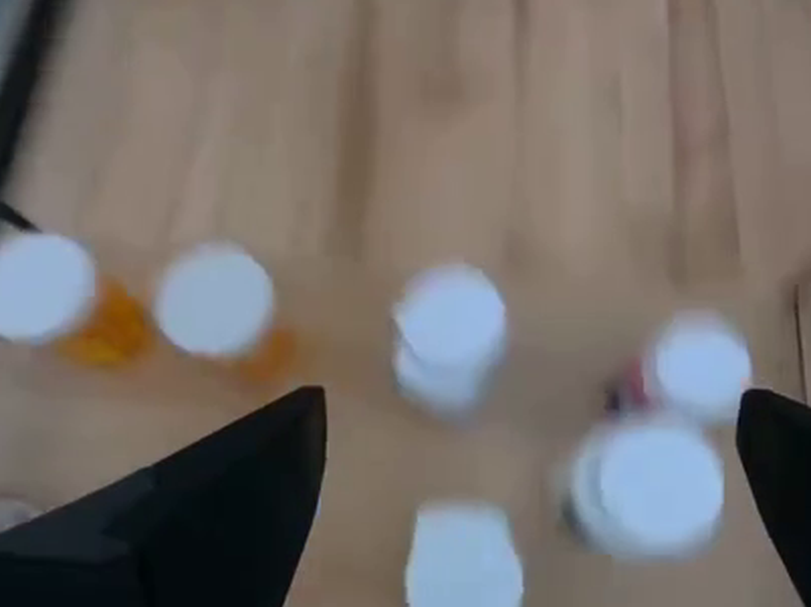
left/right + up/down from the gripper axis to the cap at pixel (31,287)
left 192mm / down 24mm
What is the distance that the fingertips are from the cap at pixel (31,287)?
244mm
